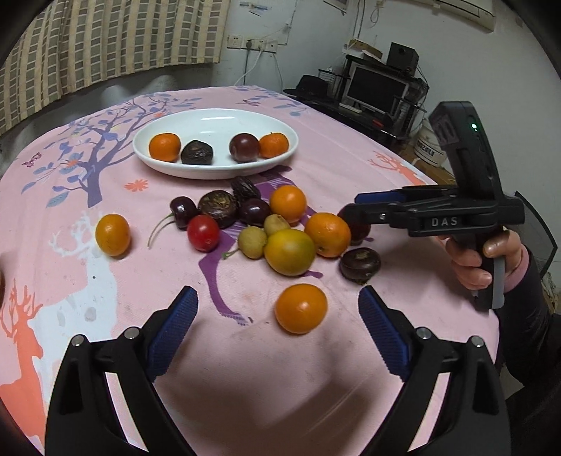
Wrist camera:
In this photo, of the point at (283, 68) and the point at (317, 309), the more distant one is the point at (283, 68).
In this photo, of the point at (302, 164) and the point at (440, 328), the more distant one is the point at (302, 164).
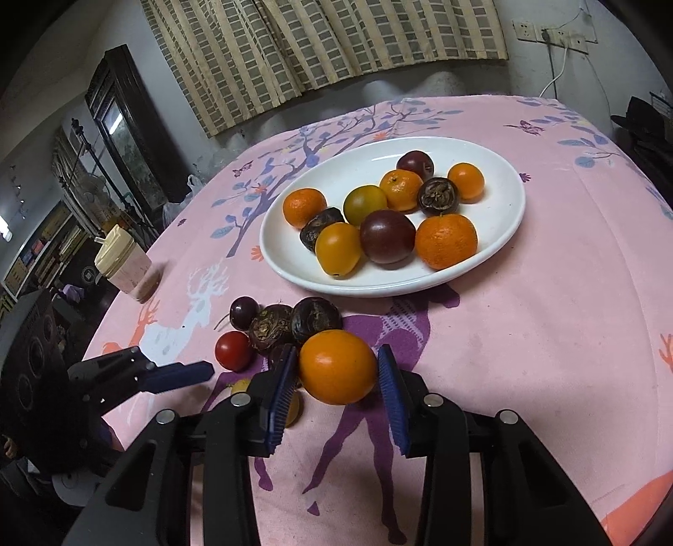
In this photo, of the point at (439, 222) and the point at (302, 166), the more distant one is the point at (302, 166).
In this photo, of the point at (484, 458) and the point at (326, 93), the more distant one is the point at (326, 93).
